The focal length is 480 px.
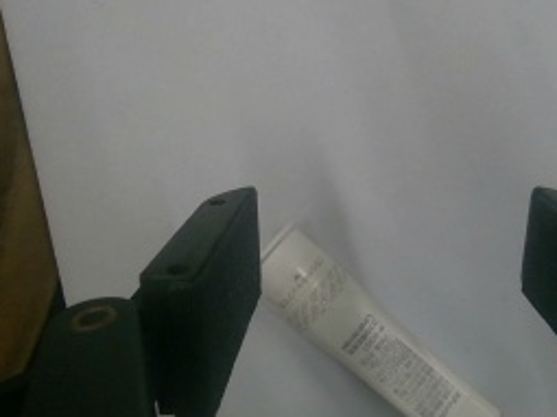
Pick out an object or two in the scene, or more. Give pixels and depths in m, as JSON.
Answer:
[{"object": "small white tube", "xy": [372, 346], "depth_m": 0.140}]

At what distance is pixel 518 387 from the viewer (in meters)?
0.160

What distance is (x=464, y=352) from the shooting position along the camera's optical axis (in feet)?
0.529

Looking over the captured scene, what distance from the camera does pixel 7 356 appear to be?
24.7 centimetres

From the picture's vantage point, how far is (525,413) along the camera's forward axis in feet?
0.521

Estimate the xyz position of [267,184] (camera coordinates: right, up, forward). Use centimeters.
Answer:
(-0.3, 0.9, 16.9)

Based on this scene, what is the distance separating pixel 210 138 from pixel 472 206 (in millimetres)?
97

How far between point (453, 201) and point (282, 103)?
0.234ft

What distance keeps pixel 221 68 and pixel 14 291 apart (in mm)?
149

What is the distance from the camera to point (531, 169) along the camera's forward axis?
6.52 inches

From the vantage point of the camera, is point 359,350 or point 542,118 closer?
point 359,350

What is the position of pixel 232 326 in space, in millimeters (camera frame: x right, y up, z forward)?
(-8, -20, 85)

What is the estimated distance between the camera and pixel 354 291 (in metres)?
0.143

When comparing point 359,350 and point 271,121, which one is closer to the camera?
point 359,350

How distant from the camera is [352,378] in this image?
16.2cm

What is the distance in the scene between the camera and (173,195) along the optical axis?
170 millimetres

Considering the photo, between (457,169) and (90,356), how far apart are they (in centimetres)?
14.0
